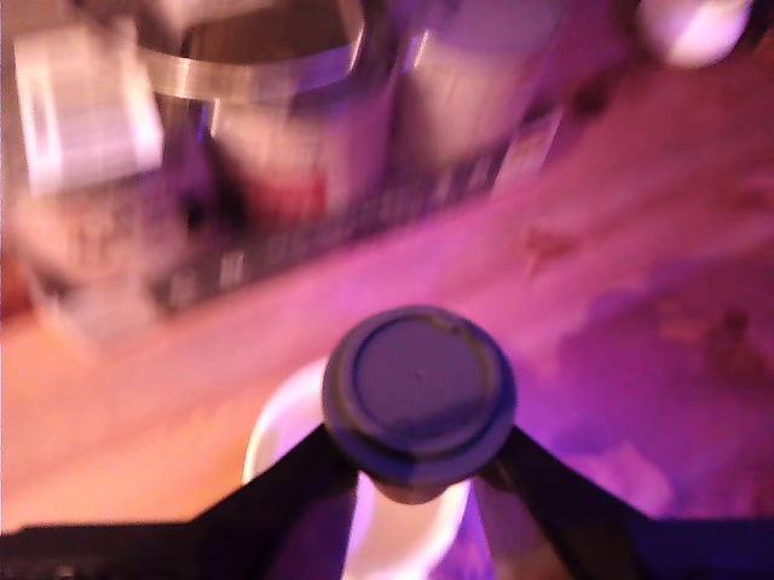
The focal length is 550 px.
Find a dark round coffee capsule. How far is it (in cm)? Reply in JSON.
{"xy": [419, 393], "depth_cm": 9.0}
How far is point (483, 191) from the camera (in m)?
0.36
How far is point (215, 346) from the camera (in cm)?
31.4
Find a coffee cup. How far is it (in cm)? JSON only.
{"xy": [271, 441], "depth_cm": 20.5}
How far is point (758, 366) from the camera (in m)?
0.33
